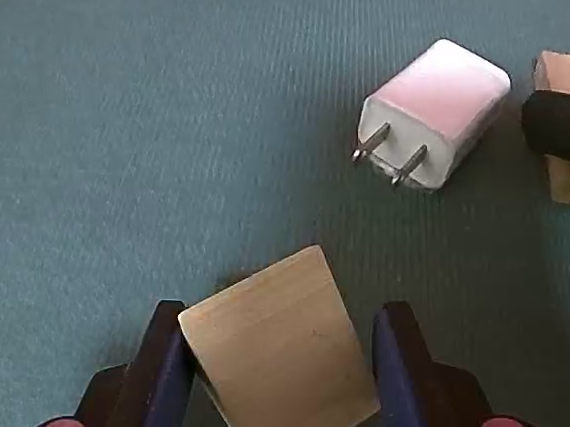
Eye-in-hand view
Question: What would you say the width of the white charger plug is?
Answer: ~0.031 m

Question: Order the white charger plug and the pale wooden block seen at <276, 349> by distance to the camera: which is closest?
Answer: the pale wooden block

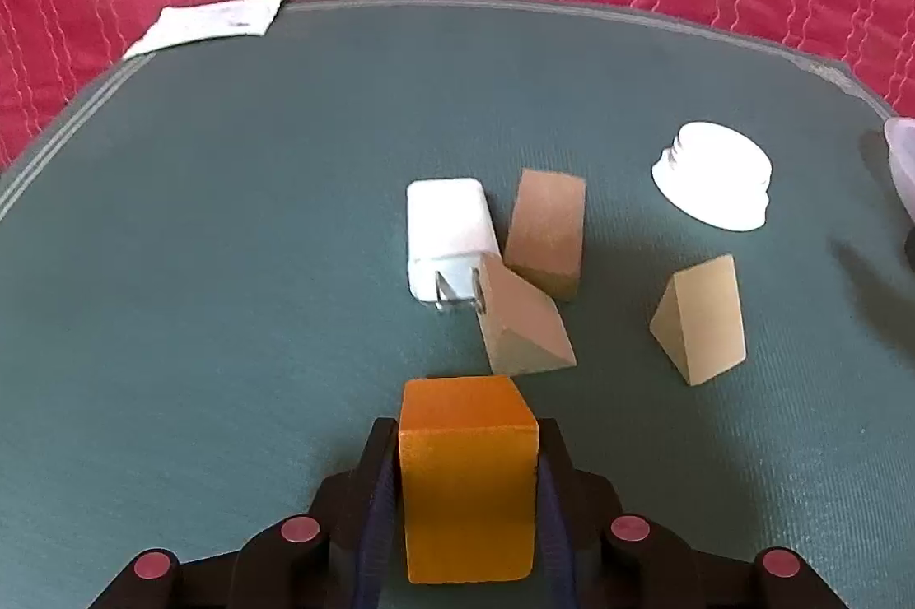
Question: What would you say the width of the brown wooden block seen at <542, 251> is?
Answer: ~0.027 m

